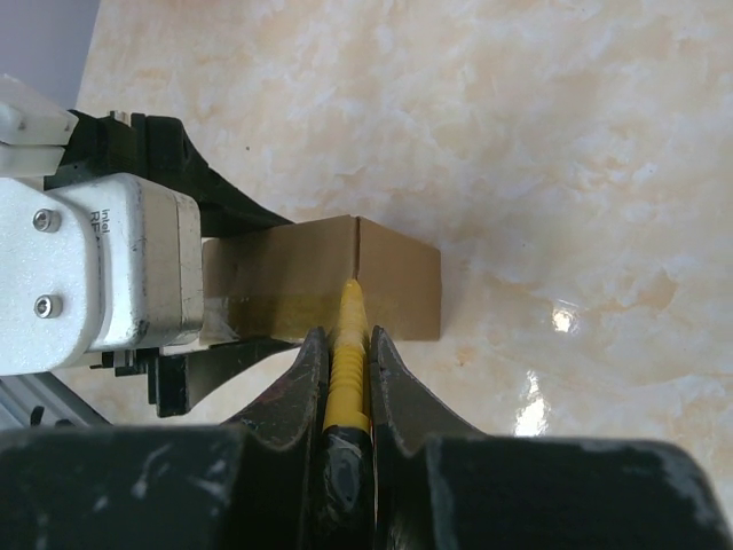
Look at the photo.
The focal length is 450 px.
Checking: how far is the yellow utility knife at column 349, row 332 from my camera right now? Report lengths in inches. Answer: 5.2 in
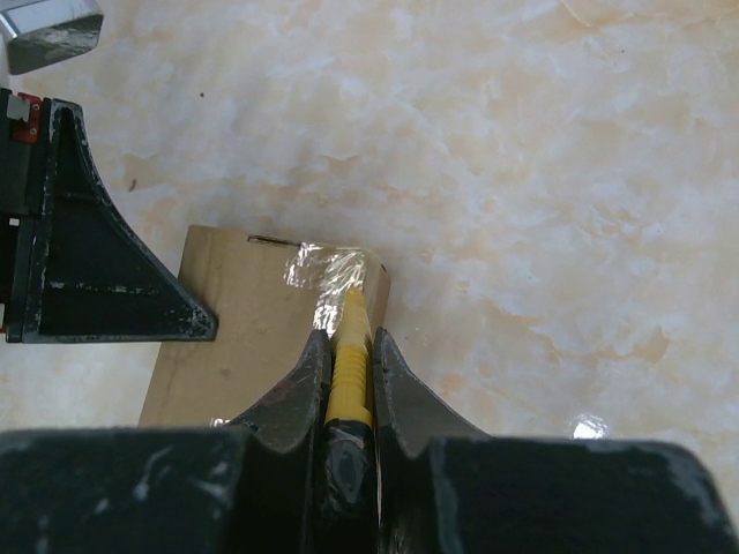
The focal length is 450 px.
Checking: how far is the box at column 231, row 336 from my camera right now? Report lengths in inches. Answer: 9.0 in
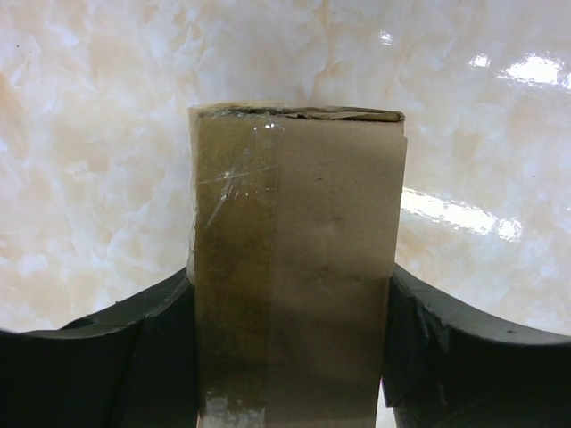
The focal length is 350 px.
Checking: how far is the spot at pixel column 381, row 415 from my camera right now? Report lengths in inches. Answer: 9.0 in
